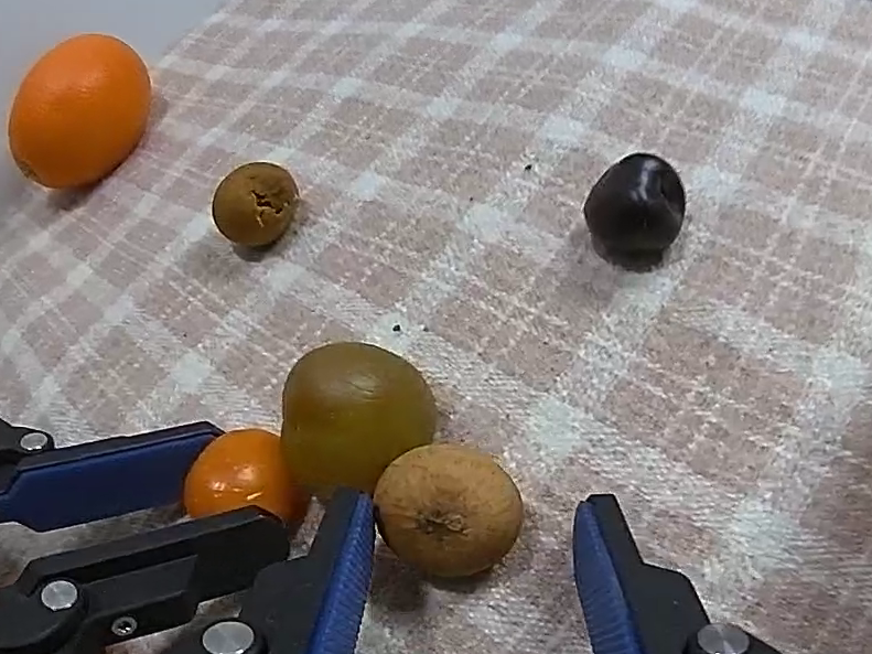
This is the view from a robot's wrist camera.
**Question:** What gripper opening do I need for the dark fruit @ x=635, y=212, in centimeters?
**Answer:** 2

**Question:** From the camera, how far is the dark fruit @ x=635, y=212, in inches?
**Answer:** 6

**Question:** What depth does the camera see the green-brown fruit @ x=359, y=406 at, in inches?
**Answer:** 5

